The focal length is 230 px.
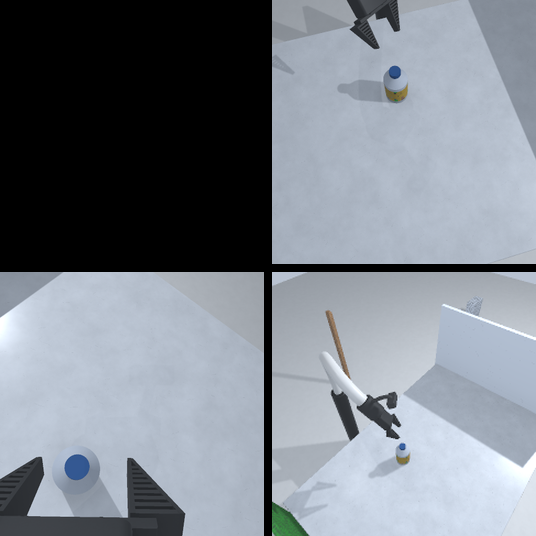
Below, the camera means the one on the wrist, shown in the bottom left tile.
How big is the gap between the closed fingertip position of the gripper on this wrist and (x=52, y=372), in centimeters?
32.7

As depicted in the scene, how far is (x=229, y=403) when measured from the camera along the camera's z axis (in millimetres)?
525

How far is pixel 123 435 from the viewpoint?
0.440 m

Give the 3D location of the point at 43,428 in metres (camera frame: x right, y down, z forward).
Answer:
(-0.160, 0.044, 0.407)

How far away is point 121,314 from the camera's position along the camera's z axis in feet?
1.762

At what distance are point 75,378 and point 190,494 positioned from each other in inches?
12.35

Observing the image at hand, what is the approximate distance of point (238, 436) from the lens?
1.647 ft

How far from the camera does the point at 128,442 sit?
437 millimetres

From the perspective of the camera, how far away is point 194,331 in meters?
0.572

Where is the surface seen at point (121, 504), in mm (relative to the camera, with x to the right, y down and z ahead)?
(-19, 174, 398)

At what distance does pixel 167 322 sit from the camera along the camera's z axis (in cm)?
56.2

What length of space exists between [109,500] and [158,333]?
377 millimetres

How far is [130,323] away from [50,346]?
192mm

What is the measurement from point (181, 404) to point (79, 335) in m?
0.266

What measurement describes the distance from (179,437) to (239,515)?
0.179 m

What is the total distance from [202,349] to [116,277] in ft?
0.907

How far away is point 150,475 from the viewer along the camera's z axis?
1.401ft

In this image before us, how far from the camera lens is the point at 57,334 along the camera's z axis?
478mm

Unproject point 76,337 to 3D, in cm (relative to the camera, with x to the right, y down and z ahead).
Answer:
(-11.9, -14.2, 48.7)
